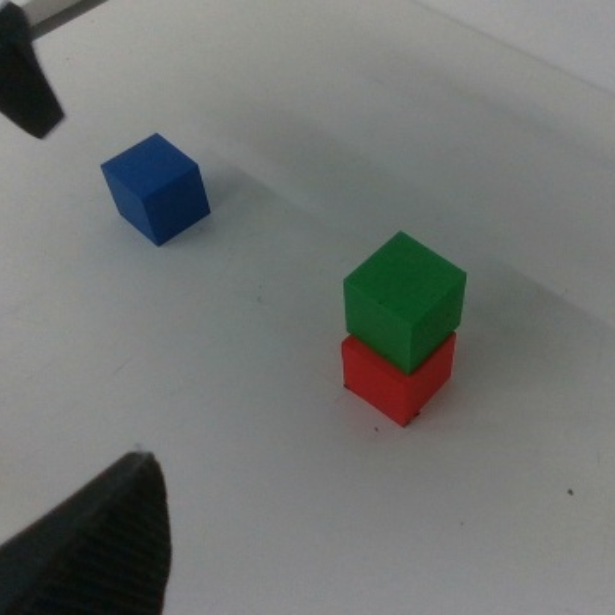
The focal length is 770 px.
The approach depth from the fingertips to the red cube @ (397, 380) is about 11.8 inches.
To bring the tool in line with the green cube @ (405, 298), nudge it right.
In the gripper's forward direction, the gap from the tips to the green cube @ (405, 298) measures 11.1 inches.
